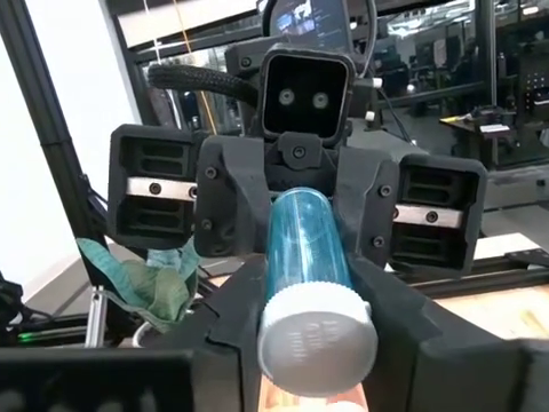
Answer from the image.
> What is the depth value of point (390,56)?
approx. 331.1 centimetres
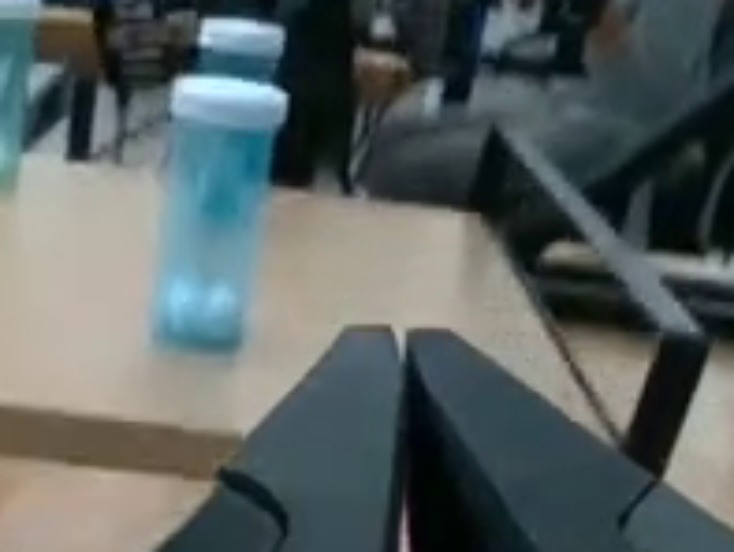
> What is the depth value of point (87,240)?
approx. 34.8 centimetres
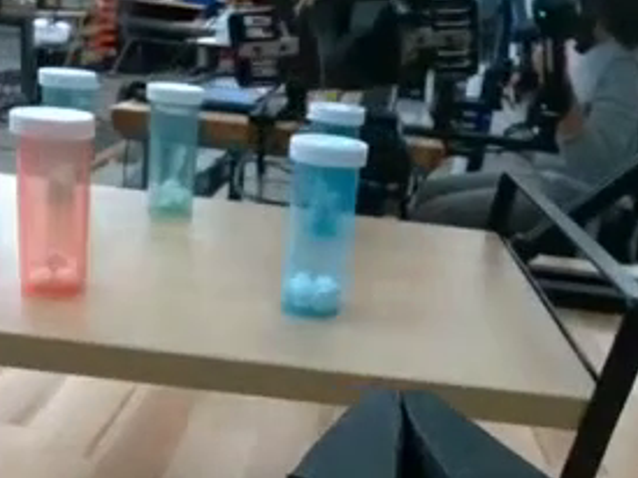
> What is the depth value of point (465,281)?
approx. 32.0 centimetres
